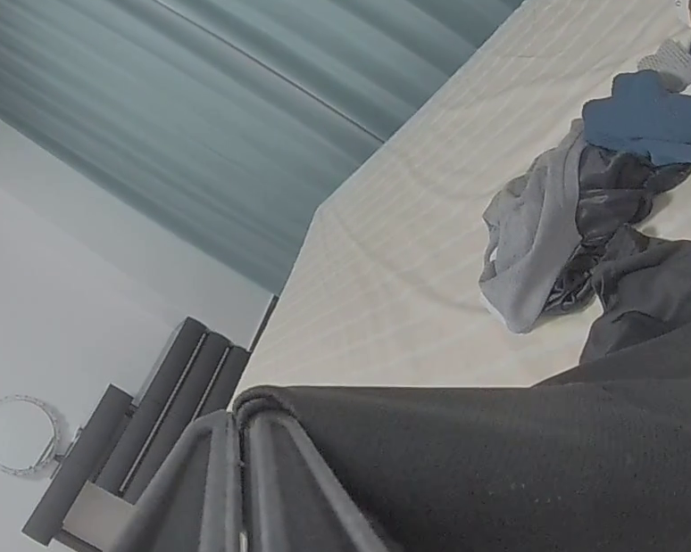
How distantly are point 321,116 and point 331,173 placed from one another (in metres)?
0.34

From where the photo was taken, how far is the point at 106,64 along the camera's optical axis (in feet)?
6.52

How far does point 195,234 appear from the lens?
9.970 ft

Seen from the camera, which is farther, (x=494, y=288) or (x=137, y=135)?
(x=137, y=135)

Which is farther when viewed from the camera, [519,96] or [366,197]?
[366,197]

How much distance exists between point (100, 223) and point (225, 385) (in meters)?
1.37

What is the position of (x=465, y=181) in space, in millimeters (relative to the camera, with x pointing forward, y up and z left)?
(983, 192, -259)

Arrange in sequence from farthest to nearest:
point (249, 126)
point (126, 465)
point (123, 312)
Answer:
point (123, 312) > point (126, 465) > point (249, 126)

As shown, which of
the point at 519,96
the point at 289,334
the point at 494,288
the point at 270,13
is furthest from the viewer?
the point at 270,13

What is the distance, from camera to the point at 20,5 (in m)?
1.74

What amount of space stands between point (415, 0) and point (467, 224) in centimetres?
104.4

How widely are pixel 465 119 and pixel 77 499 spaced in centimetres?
270.0

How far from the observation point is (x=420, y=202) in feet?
3.73

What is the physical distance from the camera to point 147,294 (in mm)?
2914

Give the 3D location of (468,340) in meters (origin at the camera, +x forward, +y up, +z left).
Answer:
(0.718, -0.098, -0.185)

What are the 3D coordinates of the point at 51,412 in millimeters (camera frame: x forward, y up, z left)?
(2589, -964, 1819)

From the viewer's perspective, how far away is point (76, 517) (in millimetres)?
2256

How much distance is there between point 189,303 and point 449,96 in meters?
2.31

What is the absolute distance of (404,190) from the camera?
1.25 m

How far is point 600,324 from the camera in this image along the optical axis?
0.50 m

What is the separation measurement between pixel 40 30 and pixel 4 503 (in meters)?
2.87

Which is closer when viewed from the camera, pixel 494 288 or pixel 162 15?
pixel 494 288

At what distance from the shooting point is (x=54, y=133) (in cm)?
255.6
